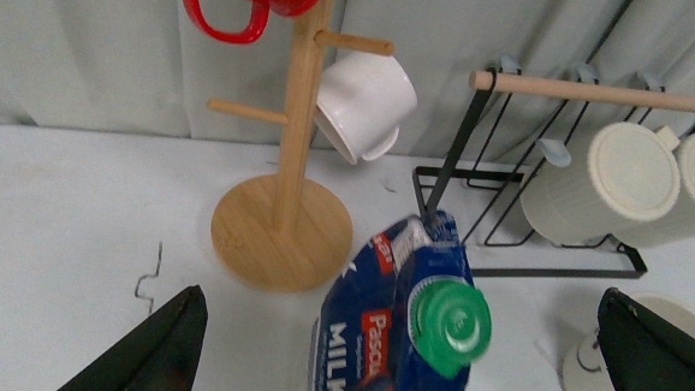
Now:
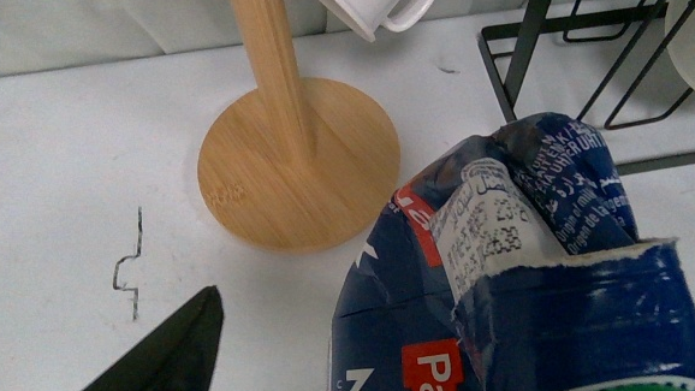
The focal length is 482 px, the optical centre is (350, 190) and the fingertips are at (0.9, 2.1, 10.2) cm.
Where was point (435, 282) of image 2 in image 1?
[384, 280]
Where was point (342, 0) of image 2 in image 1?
[345, 139]
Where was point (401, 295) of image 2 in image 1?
[365, 288]
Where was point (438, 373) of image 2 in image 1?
[379, 324]
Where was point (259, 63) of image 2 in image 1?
[286, 165]
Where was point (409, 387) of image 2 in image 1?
[364, 331]
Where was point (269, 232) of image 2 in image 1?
[258, 273]
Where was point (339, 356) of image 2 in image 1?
[326, 320]
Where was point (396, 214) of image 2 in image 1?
[370, 249]
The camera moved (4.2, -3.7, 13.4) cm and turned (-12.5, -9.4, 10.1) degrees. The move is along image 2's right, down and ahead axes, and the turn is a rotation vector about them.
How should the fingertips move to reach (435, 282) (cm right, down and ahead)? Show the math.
Same point in image 1: (384, 280)
Lens distortion: small
Without the rotation = (384, 280) rotated by (12.5, 9.4, -10.1) degrees = (470, 161)
Shift in y = 161 - 282 = -121 px
Pixels from centre = 161 - 190 = -29 px
Depth = (focal length * move down - pixels from centre * move ahead) / shift = (482 * (-3.7) - (-29) * 13.4) / (-121) = (-1783.4 - (-388.6)) / (-121) = -1394.8 / (-121) = 11.5 cm
Right of the camera = (x - centre x) * depth / focal length = (435 - 350) * 11.5 / 482 = 2.0 cm
Down from the camera = (y - centre y) * depth / focal length = (282 - 190) * 11.5 / 482 = 2.2 cm
Offset = (right, down, depth) - fingertips = (2.0, 2.2, 11.5) - (0.9, 2.1, 10.2) = (1.1, 0.1, 1.3) cm
Would the fingertips close on that exact spot? maybe
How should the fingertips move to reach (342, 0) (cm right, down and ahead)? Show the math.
Same point in image 1: (345, 139)
Lens distortion: small
Without the rotation = (345, 139) rotated by (12.5, 9.4, -10.1) degrees = (407, 22)
Shift in x = 407 - 342 = 65 px
Pixels from centre = 407 - 350 = 57 px
Depth = (focal length * move right - pixels from centre * move ahead) / shift = (482 * 4.2 - 57 * 13.4) / 65 = (2024.4 - 763.8) / 65 = 1260.6 / 65 = 19.4 cm
Right of the camera = (x - centre x) * depth / focal length = (342 - 350) * 19.4 / 482 = -0.3 cm
Down from the camera = (y - centre y) * depth / focal length = (0 - 190) * 19.4 / 482 = -7.6 cm
Offset = (right, down, depth) - fingertips = (-0.3, -7.6, 19.4) - (0.9, 2.1, 10.2) = (-1.2, -9.7, 9.2) cm
Would the fingertips close on that exact spot? no
